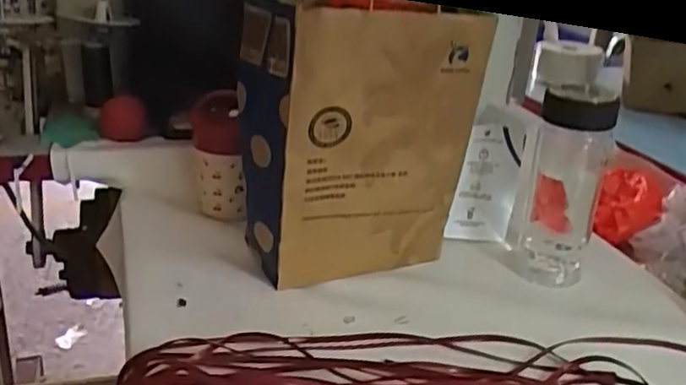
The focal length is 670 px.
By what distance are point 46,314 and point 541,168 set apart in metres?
1.528

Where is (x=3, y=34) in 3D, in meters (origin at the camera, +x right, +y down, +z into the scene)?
(-0.444, -0.207, 0.873)

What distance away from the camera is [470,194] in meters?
0.876

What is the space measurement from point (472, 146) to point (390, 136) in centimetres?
15.4

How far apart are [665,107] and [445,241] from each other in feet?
2.256

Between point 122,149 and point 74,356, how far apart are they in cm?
100.3

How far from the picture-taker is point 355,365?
62.4 centimetres

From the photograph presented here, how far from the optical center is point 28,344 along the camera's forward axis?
5.809 feet

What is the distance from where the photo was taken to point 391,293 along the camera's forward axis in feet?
2.361

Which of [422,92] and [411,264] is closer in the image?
[422,92]

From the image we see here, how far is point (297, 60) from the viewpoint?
655mm

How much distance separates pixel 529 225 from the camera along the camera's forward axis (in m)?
0.823

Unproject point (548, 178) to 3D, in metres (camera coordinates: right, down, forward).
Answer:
(0.240, -0.016, 0.778)

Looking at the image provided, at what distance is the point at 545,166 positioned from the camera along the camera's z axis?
2.531ft

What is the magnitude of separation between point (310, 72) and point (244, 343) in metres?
0.267

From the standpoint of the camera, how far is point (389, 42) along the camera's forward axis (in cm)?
68.4

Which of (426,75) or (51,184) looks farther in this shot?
(51,184)

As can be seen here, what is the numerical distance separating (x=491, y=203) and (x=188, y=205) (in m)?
0.402

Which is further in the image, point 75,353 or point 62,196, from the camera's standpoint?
point 75,353

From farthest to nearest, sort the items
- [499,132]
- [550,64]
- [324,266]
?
[550,64], [499,132], [324,266]

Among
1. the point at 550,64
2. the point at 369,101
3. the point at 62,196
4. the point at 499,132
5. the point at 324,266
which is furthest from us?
the point at 550,64

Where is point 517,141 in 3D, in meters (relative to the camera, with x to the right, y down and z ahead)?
(0.218, -0.064, 0.832)

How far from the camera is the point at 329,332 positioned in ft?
2.190
